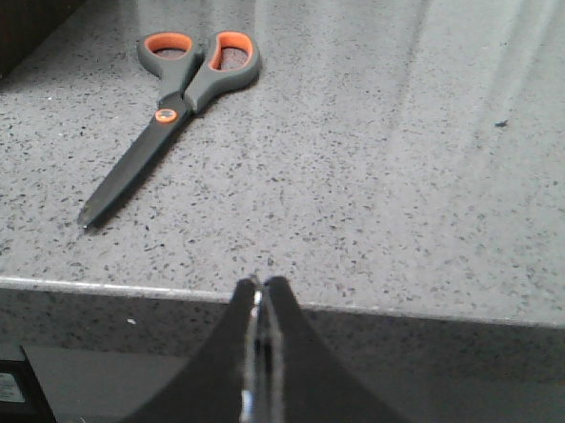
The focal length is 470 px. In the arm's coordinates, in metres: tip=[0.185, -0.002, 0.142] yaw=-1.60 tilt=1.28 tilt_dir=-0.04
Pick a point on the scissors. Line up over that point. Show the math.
Scissors: pixel (193, 77)
Spot straight below the gripper: (264, 390)
Offset right in the picture ≈ -0.036 m
Offset up in the picture ≈ 0.184 m
Picture right, in the arm's axes = (cos(yaw), sin(yaw)) = (cos(-1.60), sin(-1.60)) = (-0.029, -1.000)
Picture up, in the arm's axes = (-sin(yaw), cos(yaw)) = (1.000, -0.029)
Move = offset right * picture right + offset up * picture up = -0.036 * (-0.029, -1.000) + 0.184 * (1.000, -0.029) = (0.185, 0.031) m
Goal = tip + move = (0.185, -0.002) + (0.185, 0.031) = (0.370, 0.029) m
Length of the move = sqrt(0.185^2 + 0.031^2) = 0.188 m
Lined up before the move (within 0.02 m)? 0.188 >= 0.02, so no
